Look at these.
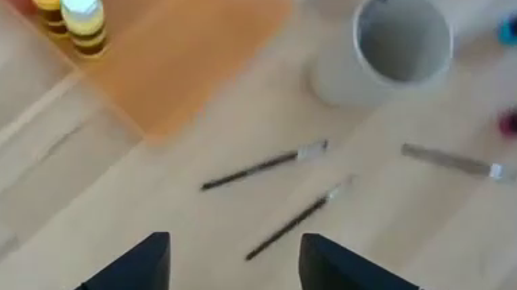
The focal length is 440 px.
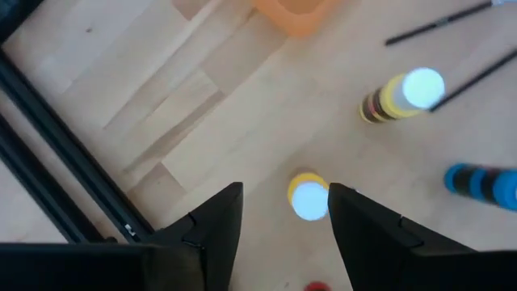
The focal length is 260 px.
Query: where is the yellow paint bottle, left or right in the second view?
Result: right
